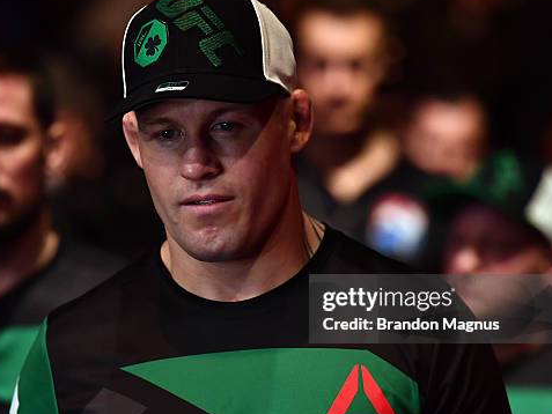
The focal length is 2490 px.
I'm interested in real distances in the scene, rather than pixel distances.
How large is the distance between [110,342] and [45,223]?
230cm

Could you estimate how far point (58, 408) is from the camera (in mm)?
5637

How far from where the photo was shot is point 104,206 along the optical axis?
10.0m

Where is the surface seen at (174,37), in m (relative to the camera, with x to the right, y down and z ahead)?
(-0.22, -0.36, 5.31)

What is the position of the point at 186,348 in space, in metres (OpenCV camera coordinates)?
(-0.20, 0.32, 5.56)

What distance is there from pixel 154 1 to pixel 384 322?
89cm

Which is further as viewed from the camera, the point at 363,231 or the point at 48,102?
the point at 363,231

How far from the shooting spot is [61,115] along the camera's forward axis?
873cm

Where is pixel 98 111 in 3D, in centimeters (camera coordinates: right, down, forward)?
(-76, -41, 1072)

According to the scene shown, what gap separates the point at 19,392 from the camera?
19.0ft

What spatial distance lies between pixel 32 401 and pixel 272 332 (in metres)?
0.60

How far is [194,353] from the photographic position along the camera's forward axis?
554 centimetres

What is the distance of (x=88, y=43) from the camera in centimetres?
1199

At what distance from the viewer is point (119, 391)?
18.3 ft

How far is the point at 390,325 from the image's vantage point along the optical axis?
557 cm

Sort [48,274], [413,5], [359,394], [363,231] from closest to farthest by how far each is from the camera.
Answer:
[359,394] < [48,274] < [363,231] < [413,5]

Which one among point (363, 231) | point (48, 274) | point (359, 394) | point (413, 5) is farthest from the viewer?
point (413, 5)

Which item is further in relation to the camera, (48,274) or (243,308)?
(48,274)

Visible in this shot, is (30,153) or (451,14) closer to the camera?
(30,153)

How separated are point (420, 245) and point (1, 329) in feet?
8.87

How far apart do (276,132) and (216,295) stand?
1.41ft

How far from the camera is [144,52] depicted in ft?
17.5

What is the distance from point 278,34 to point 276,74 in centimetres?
16
